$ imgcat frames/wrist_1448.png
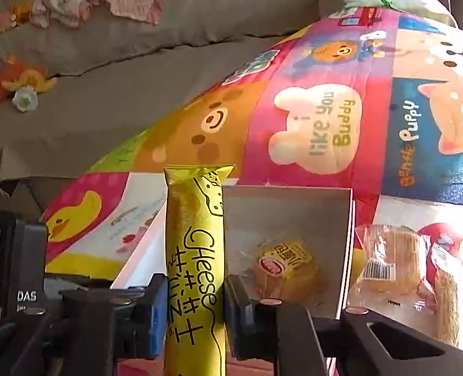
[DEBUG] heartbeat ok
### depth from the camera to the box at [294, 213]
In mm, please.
413 millimetres.

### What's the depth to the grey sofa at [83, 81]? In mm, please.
1439 millimetres.

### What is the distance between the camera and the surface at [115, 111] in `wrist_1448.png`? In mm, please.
1107 millimetres.

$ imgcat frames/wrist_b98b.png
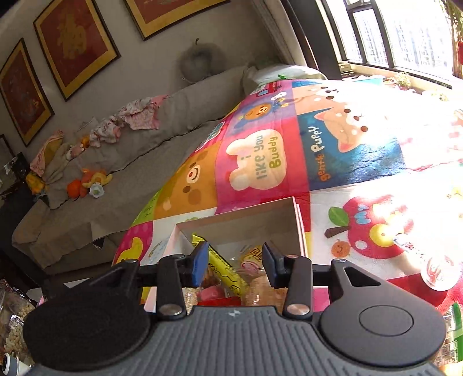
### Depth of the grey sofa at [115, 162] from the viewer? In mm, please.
1458 millimetres.

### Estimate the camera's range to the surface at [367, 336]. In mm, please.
40 millimetres.

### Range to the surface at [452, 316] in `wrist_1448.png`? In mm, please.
288 millimetres.

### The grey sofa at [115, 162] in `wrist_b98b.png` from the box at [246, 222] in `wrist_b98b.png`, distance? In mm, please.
1489 millimetres.

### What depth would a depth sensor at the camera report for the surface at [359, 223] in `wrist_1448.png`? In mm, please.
437 millimetres.

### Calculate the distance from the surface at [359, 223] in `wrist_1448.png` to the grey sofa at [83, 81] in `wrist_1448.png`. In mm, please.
1321 millimetres.

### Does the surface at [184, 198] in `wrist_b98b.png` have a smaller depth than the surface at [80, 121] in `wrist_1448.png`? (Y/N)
Y.

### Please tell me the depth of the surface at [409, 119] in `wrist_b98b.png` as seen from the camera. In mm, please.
320 millimetres.

